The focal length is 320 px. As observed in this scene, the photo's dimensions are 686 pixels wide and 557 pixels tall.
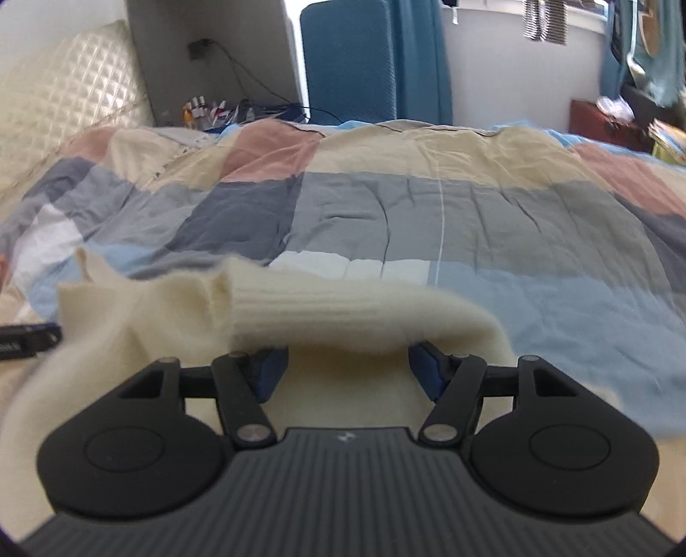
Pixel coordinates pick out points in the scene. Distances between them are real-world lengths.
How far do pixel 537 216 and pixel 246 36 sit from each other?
130.8 cm

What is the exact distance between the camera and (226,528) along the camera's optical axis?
0.032m

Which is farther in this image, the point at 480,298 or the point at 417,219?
the point at 417,219

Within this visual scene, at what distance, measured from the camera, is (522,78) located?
4.902 ft

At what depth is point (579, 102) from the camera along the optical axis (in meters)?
1.367

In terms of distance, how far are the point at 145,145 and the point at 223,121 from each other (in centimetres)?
61.5

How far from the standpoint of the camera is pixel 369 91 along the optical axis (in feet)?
3.556

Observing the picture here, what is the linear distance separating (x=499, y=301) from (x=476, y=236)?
8.5 cm

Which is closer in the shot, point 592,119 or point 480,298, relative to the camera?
point 480,298

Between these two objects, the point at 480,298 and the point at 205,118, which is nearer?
the point at 480,298

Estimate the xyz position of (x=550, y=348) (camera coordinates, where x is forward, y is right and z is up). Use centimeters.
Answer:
(18.3, 13.8, -5.5)

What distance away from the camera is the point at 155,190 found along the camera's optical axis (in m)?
0.503

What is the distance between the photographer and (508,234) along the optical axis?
0.917ft

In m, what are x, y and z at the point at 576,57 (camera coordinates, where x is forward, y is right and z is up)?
(1.261, 1.402, 1.299)

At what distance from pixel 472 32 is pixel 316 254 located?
75.43 inches

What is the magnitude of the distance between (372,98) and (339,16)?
364 mm

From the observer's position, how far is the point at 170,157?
0.591 meters

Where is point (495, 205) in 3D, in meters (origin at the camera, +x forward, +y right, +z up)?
(0.319, 0.159, 0.068)

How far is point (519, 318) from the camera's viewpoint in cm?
20.8

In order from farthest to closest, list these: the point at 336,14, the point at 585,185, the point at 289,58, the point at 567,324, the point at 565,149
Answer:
the point at 289,58
the point at 336,14
the point at 565,149
the point at 585,185
the point at 567,324

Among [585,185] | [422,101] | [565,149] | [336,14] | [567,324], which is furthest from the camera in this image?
[422,101]

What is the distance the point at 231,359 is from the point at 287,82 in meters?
1.327

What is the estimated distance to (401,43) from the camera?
1484mm
